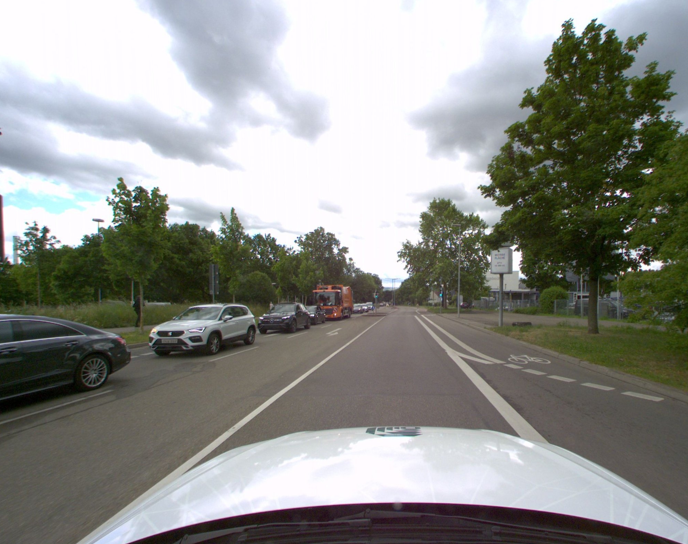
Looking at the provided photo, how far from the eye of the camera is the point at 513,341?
37.0 feet

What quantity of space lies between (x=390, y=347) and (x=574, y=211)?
6.90m

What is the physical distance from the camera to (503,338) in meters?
12.1

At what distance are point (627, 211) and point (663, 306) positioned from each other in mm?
4047

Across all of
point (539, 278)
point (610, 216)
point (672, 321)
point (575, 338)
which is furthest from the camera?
point (539, 278)

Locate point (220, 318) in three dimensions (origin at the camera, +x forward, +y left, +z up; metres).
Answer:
(11.20, 3.84, -1.52)

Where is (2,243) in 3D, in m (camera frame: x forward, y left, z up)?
(10.26, 8.89, 0.68)

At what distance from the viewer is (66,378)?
6.21 metres

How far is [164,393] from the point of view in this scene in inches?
237

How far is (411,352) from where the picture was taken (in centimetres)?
949

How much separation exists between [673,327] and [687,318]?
0.29 m

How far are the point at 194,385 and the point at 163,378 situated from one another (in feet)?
4.13

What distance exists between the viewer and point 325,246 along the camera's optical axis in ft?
238

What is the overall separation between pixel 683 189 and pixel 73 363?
1180 cm

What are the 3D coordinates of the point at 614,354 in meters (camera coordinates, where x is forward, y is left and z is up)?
(6.81, -6.25, -1.87)

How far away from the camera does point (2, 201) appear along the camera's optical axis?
10381 millimetres

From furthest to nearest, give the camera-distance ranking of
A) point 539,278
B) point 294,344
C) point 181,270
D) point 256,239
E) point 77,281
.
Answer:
point 256,239 → point 539,278 → point 181,270 → point 77,281 → point 294,344

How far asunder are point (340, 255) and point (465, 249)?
1090 inches

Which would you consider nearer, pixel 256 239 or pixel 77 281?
pixel 77 281

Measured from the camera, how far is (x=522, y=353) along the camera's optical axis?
8.72 metres

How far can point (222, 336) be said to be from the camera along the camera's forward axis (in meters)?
11.4

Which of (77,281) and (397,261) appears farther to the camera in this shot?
(397,261)
